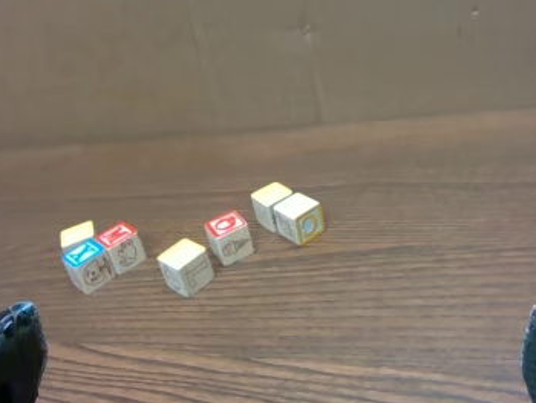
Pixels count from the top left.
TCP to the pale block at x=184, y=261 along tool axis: 24.5 cm
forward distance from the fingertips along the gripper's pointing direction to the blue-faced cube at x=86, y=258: 27.0 cm
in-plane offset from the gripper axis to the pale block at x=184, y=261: 7.7 cm to the left, then 16.9 cm down
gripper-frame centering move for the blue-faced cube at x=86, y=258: 16.6 cm to the left, then 18.6 cm down
